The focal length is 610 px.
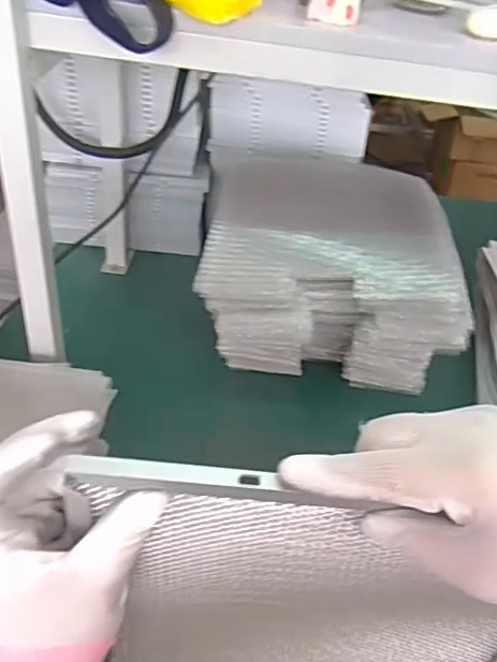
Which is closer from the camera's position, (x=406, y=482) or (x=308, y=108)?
(x=406, y=482)

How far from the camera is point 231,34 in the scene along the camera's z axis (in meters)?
0.545

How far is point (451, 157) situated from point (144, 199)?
1914mm

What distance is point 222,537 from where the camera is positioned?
322 millimetres

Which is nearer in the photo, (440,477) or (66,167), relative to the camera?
(440,477)

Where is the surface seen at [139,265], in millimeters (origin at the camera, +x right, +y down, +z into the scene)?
(-186, -111, 1051)

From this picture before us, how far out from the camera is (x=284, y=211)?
0.788 meters

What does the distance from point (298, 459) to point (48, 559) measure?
0.411 ft

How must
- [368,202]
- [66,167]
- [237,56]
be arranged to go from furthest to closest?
[66,167], [368,202], [237,56]

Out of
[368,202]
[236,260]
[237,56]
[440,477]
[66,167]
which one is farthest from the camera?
[66,167]

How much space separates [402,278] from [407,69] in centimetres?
20.8

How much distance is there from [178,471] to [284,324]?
0.409m

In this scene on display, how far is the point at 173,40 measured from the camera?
1.750ft

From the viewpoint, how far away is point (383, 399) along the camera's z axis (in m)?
0.848

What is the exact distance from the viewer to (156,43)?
505mm

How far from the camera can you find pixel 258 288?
2.240 feet

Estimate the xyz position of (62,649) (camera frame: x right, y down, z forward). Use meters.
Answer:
(-0.089, 0.154, 0.293)

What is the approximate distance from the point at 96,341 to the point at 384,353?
0.387 meters

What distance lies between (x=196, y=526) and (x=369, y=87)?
0.442 metres

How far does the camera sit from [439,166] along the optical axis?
2.616 meters

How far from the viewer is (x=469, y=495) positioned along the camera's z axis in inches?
9.62

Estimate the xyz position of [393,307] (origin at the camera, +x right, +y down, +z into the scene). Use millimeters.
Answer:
(154, -25, 652)

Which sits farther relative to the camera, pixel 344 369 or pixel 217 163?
pixel 217 163
